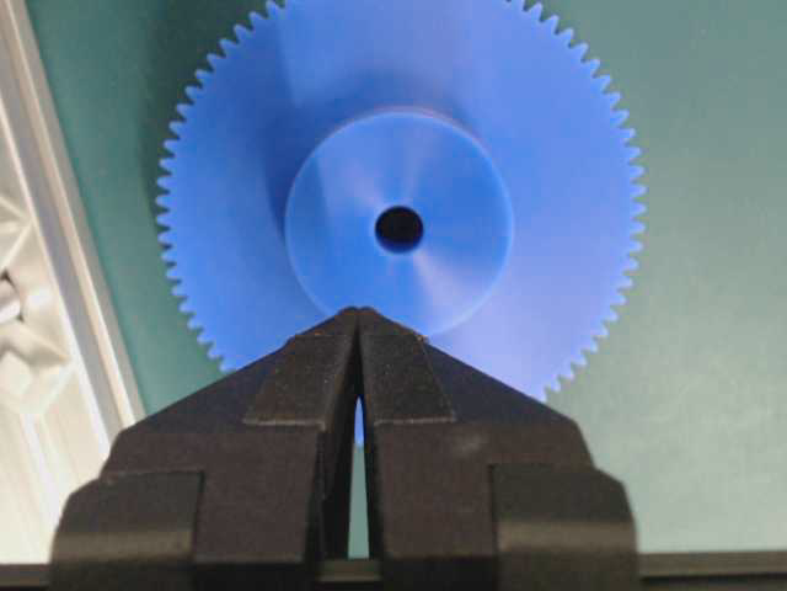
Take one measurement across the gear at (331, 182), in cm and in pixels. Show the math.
Physical span ≈ 12.8 cm
Endpoints: (162, 167), (644, 210)
Span in the image = √((644 − 162)² + (210 − 167)²) = 484 px
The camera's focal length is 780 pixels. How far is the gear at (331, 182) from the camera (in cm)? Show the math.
Distance from the camera = focal length × physical span ÷ span in the image = 780 × 12.8 ÷ 484 = 20.6 cm
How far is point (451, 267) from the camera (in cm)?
20.3
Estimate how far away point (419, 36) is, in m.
0.199
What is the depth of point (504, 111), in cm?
20.2
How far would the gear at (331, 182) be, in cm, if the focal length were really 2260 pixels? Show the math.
Distance from the camera = focal length × physical span ÷ span in the image = 2260 × 12.8 ÷ 484 = 59.8 cm
